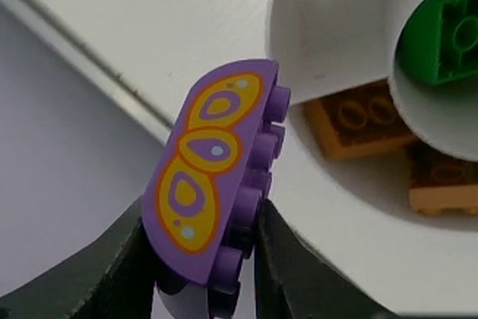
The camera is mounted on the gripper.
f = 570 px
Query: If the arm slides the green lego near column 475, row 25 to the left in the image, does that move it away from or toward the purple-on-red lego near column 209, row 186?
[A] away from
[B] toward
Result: B
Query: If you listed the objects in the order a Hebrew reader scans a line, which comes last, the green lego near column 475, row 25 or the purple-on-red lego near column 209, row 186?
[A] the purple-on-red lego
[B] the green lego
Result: A
